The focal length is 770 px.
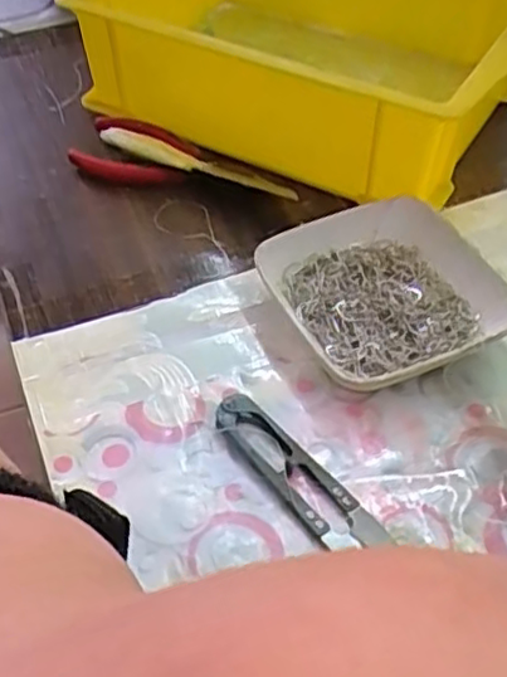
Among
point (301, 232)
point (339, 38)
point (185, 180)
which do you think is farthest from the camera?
point (339, 38)

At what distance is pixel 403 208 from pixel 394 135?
36mm

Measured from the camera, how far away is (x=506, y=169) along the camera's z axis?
0.447 metres

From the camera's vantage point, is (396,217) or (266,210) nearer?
(396,217)

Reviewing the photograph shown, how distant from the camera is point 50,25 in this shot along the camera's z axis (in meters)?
0.570

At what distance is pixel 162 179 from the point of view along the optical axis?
1.394ft

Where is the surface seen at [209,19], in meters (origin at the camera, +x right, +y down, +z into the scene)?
(-0.031, -0.225, 0.542)

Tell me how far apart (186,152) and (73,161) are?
68mm

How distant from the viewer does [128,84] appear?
1.432 feet

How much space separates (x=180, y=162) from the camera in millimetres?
422

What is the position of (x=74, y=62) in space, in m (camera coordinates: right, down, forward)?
(-0.122, -0.188, 0.517)

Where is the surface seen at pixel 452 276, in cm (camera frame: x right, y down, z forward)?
(9.4, -3.0, 37.5)

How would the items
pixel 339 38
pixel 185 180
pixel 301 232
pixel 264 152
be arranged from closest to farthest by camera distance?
pixel 301 232
pixel 185 180
pixel 264 152
pixel 339 38

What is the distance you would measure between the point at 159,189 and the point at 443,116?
0.510 feet

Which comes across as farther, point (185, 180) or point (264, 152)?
point (264, 152)

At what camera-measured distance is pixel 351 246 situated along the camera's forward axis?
15.17 inches

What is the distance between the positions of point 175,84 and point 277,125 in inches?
2.40

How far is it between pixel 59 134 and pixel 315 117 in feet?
0.544

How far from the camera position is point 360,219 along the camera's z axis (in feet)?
1.274

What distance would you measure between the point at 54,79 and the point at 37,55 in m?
0.050

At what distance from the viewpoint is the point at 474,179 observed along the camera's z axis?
0.438 m

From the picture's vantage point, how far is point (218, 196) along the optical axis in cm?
42.6

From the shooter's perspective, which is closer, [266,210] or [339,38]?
[266,210]
